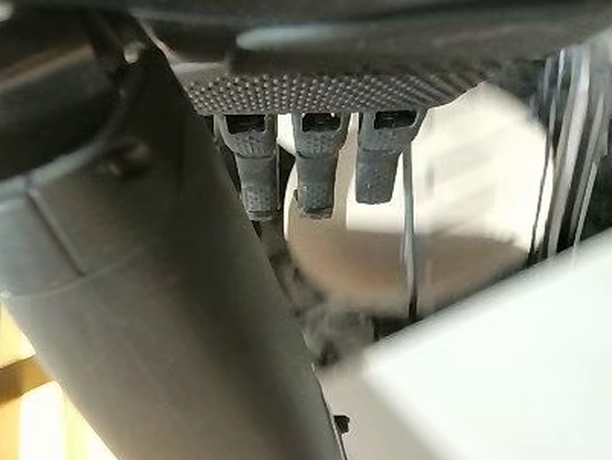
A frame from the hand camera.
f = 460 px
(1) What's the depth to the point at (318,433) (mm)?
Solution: About 80 millimetres from the camera.
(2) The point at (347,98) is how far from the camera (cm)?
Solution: It's roughly 8.9 centimetres from the lens.
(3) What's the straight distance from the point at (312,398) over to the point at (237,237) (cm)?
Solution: Close to 3.3 centimetres.
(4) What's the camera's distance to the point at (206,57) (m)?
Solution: Its depth is about 0.067 metres.
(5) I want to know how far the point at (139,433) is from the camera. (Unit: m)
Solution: Depth: 0.063 metres.
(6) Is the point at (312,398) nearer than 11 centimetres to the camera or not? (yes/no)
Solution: yes
